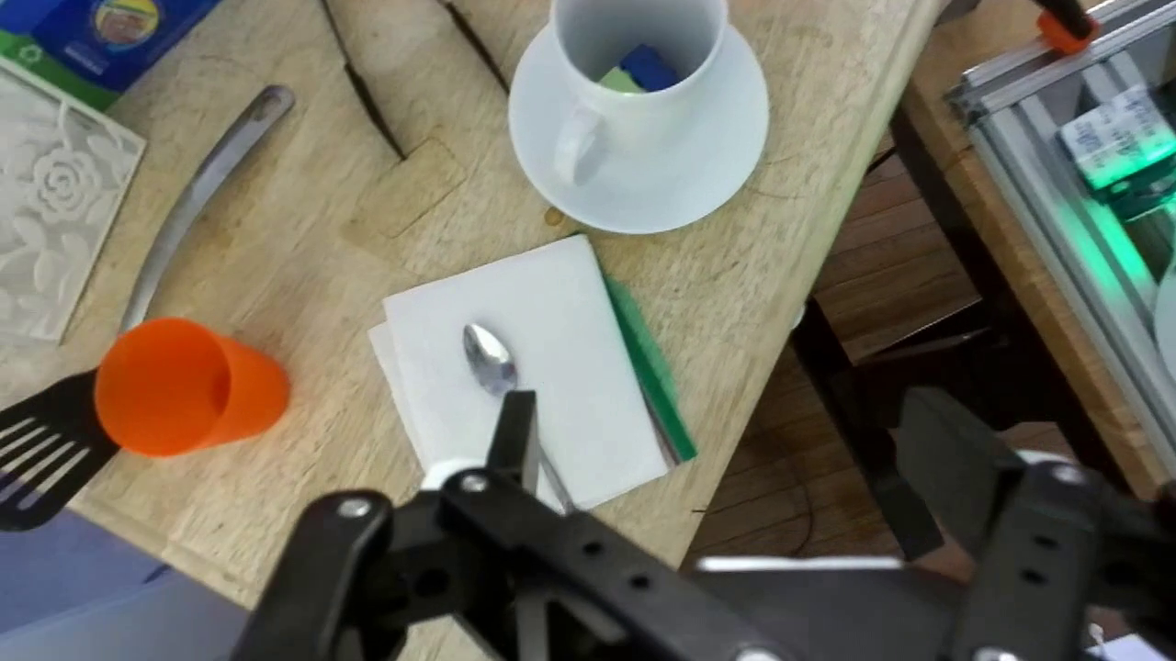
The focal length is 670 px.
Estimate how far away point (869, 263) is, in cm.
139.0
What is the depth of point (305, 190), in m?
0.475
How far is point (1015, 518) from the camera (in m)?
0.097
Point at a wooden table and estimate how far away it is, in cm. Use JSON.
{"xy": [304, 249], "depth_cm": 47.0}
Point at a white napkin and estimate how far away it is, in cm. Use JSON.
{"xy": [571, 293], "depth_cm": 44.8}
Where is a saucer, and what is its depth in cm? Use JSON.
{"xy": [720, 174], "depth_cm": 44.2}
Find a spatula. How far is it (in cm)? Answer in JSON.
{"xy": [175, 228], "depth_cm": 44.4}
